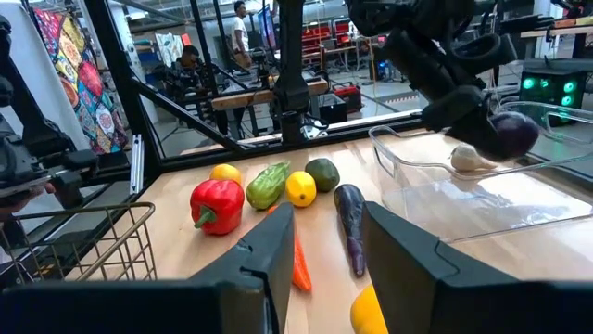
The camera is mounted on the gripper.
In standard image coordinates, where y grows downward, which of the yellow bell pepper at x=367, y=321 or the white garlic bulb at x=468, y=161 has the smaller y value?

the white garlic bulb

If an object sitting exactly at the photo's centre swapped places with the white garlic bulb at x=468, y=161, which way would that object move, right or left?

right

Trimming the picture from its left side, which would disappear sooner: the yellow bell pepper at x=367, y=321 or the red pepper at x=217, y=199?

the red pepper

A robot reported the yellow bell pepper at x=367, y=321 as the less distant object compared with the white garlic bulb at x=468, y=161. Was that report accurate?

yes

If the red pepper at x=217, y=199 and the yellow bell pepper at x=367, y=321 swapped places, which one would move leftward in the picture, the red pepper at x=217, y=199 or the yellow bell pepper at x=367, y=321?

the yellow bell pepper

